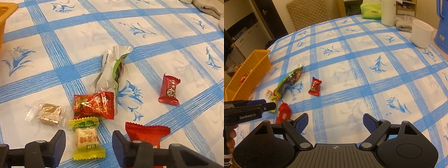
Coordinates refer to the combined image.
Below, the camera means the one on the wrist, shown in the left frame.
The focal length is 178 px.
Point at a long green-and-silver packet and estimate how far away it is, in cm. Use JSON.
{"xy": [113, 66], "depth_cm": 21.7}
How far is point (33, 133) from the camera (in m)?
0.183
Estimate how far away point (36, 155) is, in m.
0.082
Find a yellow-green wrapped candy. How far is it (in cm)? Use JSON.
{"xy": [87, 140], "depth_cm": 17.4}
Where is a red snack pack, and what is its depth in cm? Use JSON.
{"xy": [94, 106], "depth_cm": 18.5}
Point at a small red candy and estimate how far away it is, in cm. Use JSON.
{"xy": [169, 90], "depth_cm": 21.8}
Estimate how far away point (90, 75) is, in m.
0.239
